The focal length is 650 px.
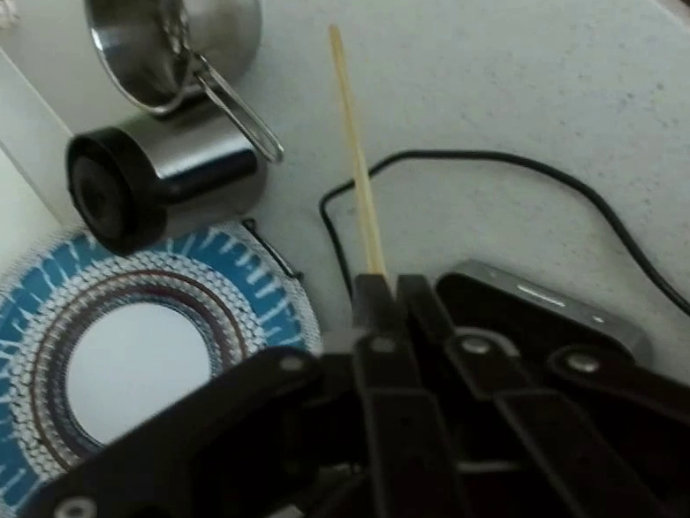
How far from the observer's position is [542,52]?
0.483 metres

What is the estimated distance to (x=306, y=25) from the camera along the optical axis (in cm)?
59.8

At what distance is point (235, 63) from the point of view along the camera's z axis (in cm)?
62.2

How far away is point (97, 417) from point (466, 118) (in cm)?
49.2

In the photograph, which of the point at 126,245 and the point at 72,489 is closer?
the point at 72,489

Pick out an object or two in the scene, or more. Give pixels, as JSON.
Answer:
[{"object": "black cord", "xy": [629, 237]}, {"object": "thin pale wooden chopstick", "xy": [355, 148]}]

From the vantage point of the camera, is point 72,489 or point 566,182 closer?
point 72,489

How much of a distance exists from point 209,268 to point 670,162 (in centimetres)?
47.7

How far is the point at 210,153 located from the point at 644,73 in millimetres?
367

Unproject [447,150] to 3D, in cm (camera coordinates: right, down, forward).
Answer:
(8.5, -9.2, 56.3)

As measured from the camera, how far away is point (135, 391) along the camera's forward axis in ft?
2.313

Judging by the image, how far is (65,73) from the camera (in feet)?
2.992

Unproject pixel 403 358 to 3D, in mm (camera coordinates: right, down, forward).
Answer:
(11, 19, 124)

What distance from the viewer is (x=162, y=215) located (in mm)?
602

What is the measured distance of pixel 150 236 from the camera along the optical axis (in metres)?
0.623

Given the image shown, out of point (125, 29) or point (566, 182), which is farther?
point (125, 29)

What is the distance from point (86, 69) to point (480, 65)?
596 mm

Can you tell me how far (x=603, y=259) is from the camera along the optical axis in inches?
20.47
